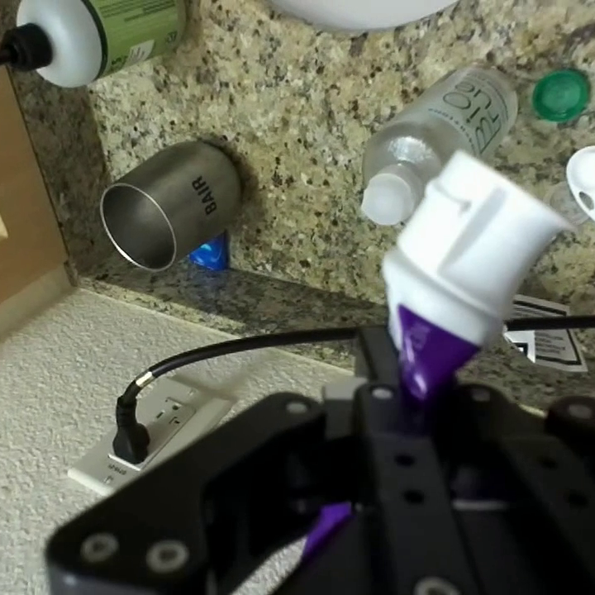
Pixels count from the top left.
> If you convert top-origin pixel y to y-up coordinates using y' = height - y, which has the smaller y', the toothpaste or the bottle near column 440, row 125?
the toothpaste
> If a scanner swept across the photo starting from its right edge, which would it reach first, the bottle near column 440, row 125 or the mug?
the bottle
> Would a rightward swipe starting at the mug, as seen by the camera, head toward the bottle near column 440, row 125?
yes
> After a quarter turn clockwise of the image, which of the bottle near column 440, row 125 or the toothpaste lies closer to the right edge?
the bottle
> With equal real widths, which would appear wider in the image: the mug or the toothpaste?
the toothpaste
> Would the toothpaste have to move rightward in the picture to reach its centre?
no
